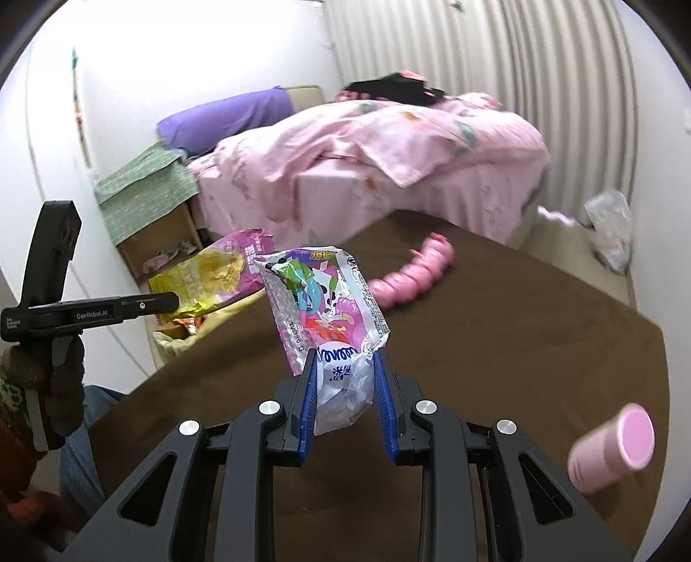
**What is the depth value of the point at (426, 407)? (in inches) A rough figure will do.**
3

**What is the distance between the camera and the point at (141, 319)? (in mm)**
1142

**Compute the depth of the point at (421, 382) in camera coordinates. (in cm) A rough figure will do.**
21

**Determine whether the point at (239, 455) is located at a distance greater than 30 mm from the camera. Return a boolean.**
True

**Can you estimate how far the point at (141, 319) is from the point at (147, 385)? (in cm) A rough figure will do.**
129

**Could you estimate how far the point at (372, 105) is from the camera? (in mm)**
620

